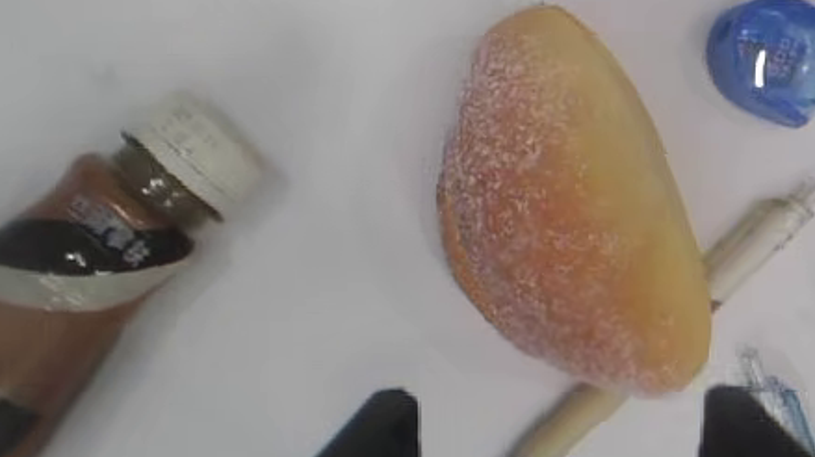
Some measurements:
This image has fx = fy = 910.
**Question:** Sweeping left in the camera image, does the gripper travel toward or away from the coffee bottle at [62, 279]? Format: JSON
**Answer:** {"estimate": "toward"}

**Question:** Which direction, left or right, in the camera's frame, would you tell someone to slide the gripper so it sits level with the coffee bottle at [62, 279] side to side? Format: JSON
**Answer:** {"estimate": "left"}

